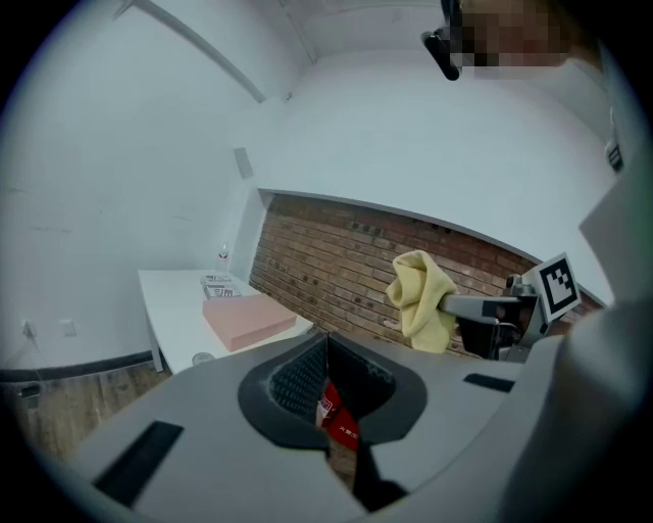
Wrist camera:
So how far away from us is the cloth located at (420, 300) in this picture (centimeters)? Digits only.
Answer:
19
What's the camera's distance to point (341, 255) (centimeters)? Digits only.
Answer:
93
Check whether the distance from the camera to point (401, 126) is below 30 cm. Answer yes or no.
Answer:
no
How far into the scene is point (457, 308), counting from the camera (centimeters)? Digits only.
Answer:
16
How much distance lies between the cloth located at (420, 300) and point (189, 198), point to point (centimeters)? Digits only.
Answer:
121
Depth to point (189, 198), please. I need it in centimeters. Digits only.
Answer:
75
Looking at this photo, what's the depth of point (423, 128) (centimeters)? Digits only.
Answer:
60
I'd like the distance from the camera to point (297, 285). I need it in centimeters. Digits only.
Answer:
104
